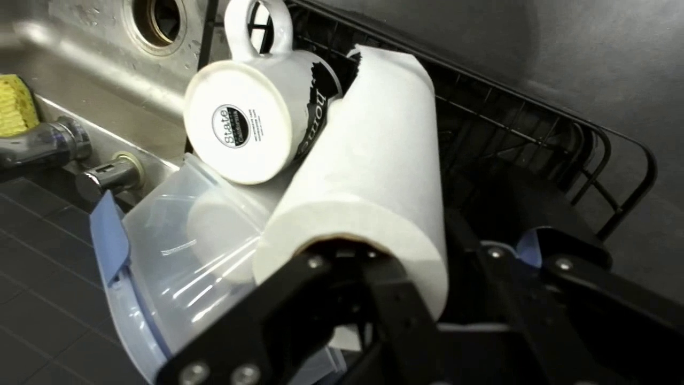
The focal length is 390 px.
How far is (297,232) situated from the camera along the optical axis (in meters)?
0.13

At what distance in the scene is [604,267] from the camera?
0.22m

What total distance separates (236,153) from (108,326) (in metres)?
0.33

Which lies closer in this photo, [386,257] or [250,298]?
[250,298]

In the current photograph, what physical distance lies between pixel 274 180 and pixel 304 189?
163 millimetres

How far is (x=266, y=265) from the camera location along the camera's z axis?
13.6cm

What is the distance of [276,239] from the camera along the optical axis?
13.2 centimetres

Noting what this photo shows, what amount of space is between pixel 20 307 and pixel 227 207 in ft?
1.21

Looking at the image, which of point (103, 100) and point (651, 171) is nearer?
point (651, 171)

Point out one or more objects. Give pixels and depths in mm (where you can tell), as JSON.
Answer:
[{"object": "see-through lidded box", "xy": [202, 251]}, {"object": "white mug", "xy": [237, 123], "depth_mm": 265}]

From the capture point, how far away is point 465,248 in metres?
0.14

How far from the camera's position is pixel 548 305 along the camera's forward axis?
94 mm

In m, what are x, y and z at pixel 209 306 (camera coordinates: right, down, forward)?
(-0.078, 0.066, 0.230)

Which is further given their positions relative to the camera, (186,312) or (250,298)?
(186,312)

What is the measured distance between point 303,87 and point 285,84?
2.1 centimetres

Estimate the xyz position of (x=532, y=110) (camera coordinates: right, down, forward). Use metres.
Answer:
(0.148, -0.064, 0.306)

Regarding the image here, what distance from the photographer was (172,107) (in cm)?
62.5

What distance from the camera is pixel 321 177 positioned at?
0.14 m
